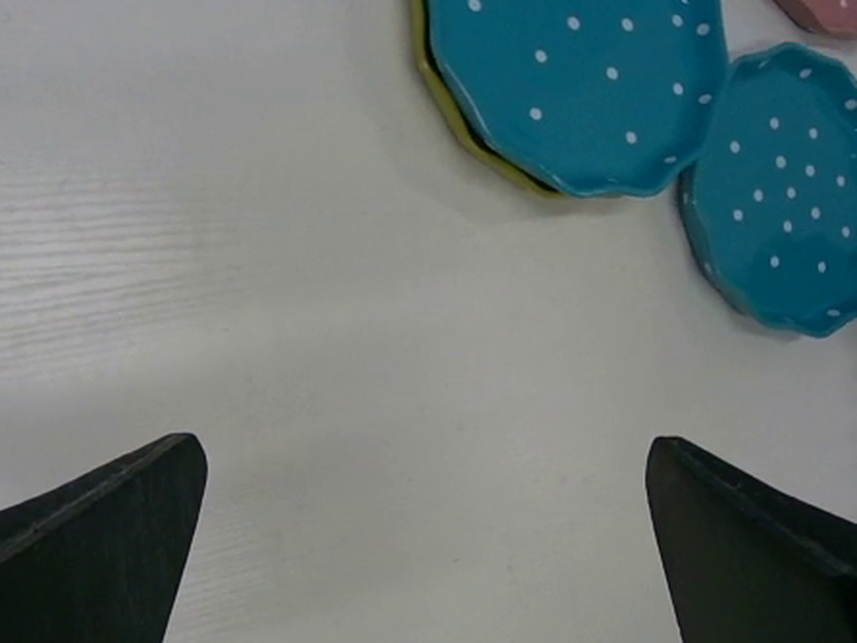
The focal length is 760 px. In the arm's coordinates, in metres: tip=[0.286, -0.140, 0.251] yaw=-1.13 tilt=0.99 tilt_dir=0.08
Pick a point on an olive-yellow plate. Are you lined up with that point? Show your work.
Olive-yellow plate: pixel (455, 110)
Spot straight below the gripper: (207, 404)
Offset right in the image ≈ 0.117 m
Offset up in the image ≈ 0.152 m
Image right, in the arm's axes = (cos(yaw), sin(yaw)) = (cos(-1.13), sin(-1.13)) = (0.427, -0.904)
Image up, in the arm's axes = (-sin(yaw), cos(yaw)) = (0.904, 0.427)
Move = offset right × image right + offset up × image up = 0.117 × (0.427, -0.904) + 0.152 × (0.904, 0.427) = (0.187, -0.041) m
Target = tip + move = (0.286, -0.140) + (0.187, -0.041) = (0.473, -0.181) m
Length of the move = √(0.187² + (-0.041)²) = 0.191 m
Lined up (within 0.02 m)? 0.191 ≥ 0.02, so no
